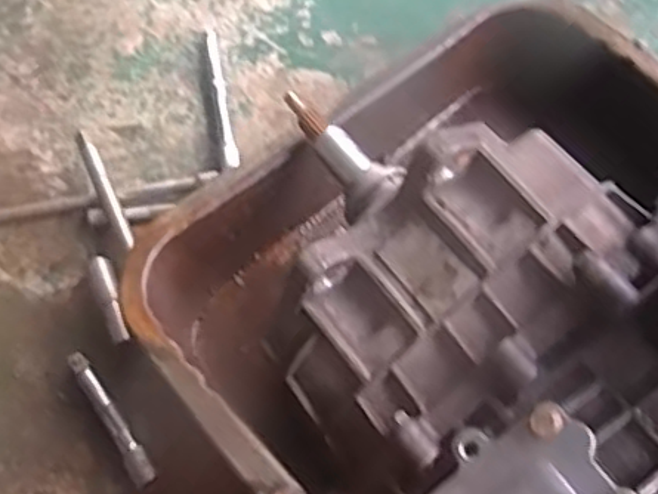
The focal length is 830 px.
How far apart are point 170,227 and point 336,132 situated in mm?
138

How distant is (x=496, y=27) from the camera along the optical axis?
670 mm

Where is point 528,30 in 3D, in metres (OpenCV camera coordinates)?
(0.160, -0.174, 0.663)

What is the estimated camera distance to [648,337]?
44.0 cm

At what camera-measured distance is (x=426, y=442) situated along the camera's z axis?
0.446 m

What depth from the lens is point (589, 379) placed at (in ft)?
1.455

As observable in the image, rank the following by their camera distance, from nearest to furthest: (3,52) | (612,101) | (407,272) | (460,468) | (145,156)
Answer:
1. (460,468)
2. (407,272)
3. (612,101)
4. (145,156)
5. (3,52)

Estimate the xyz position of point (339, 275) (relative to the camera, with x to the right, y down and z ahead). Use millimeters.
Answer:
(6, 18, 506)

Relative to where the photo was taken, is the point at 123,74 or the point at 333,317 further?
the point at 123,74

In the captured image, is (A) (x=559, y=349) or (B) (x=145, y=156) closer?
(A) (x=559, y=349)

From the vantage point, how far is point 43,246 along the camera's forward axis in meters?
0.721

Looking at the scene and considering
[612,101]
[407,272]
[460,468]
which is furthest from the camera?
[612,101]

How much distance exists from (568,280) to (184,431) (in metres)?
0.317

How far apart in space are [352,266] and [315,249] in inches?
1.09

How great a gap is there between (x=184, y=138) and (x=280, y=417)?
283 millimetres

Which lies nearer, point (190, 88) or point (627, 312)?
point (627, 312)

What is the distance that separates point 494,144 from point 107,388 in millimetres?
353

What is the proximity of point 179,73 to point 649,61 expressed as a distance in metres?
0.422

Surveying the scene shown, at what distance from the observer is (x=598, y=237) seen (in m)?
0.465

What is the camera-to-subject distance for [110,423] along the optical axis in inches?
24.33

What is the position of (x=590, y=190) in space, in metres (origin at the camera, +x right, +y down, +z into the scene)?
(0.151, -0.033, 0.478)

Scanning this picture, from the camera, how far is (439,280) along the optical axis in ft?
1.592

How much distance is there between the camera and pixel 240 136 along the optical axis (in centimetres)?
76.1
